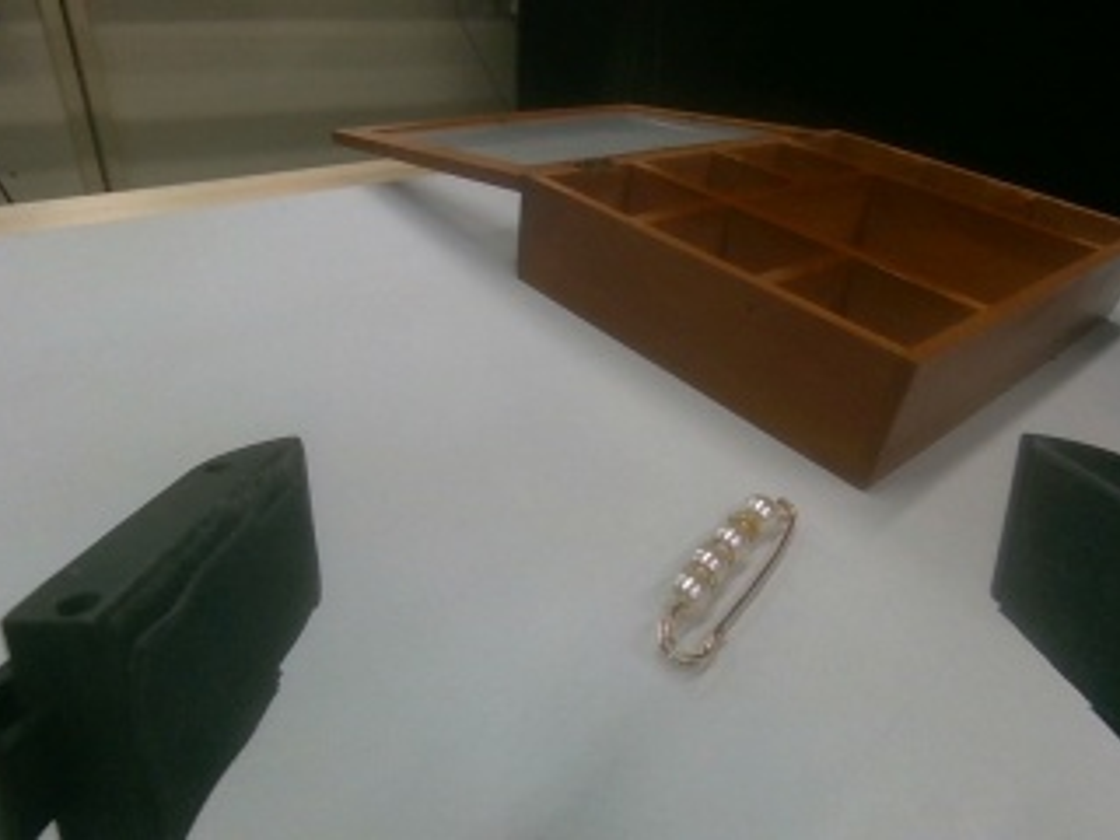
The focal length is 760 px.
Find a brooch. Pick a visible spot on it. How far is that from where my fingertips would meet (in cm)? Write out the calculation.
Where the fingertips would meet: at (646, 470), depth: about 11.4 cm
Brooch: at (729, 579), depth: about 21.9 cm
Ahead = object depth - fingertip depth = 21.9 - 11.4 = 10.5 cm
Right of the fingertips: about 3.3 cm
Down from the fingertips: about 3.8 cm
Total distance = sqrt(ahead^2 + right^2 + down^2) = sqrt(10.5^2 + 3.3^2 + 3.8^2) = 11.6 cm
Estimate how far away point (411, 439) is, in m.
0.253
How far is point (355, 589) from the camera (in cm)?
19.9
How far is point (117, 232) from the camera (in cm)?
35.5
